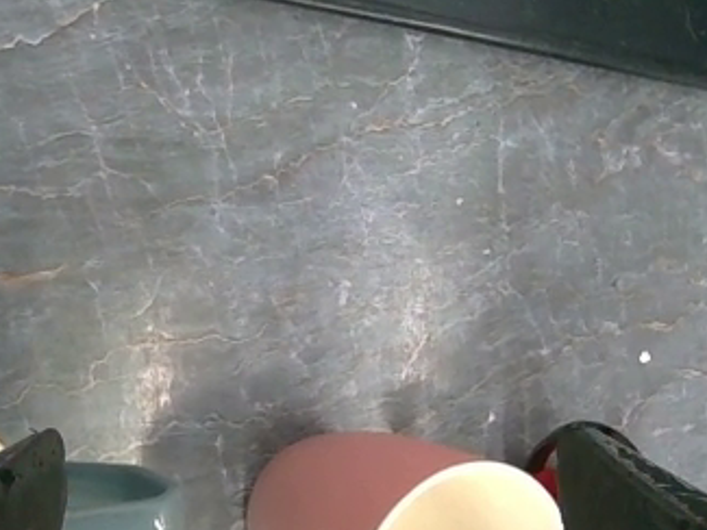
Q: Has point <133, 476> got more than 96 mm of space between it and the camera?
A. Yes
B. No
A: A. Yes
Q: does point <292, 478> sit closer to the lens than point <151, 476> does
A. Yes
B. No
A: B. No
Q: Of the two, point <220, 385> and point <375, 491>, which is closest to the camera?
A. point <375, 491>
B. point <220, 385>
A: A. point <375, 491>
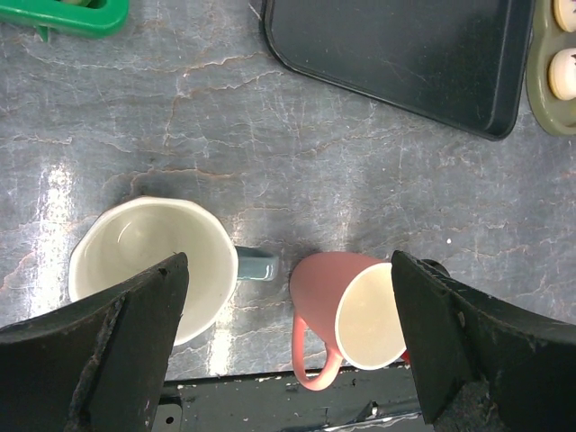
Q: Has point <529, 59> got more than 200 mm of space between it and the camera?
A. No
B. Yes
A: B. Yes
Q: does point <559, 121> sit closer to the lens than point <159, 42> does
A. Yes
B. No
A: B. No
Q: Of the two, point <516, 234> and point <96, 254>, which is closest to the camera?
A. point <516, 234>
B. point <96, 254>
A: B. point <96, 254>
